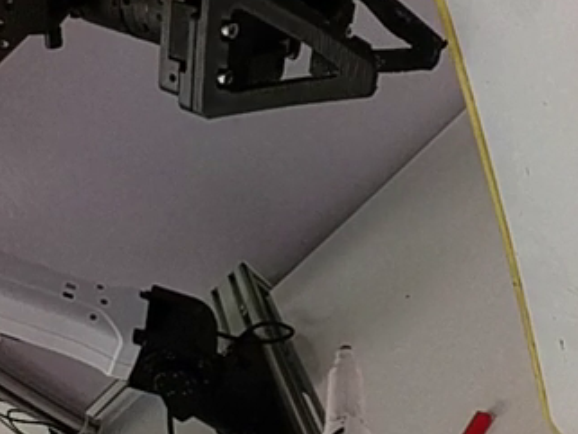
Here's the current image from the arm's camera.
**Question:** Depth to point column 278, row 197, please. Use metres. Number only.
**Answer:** 0.694

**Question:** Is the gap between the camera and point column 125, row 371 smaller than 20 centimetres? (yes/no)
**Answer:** no

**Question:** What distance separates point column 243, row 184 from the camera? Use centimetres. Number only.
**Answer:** 67.7

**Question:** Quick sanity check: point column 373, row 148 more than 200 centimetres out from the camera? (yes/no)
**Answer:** no

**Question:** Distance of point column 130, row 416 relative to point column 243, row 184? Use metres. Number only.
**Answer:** 0.323

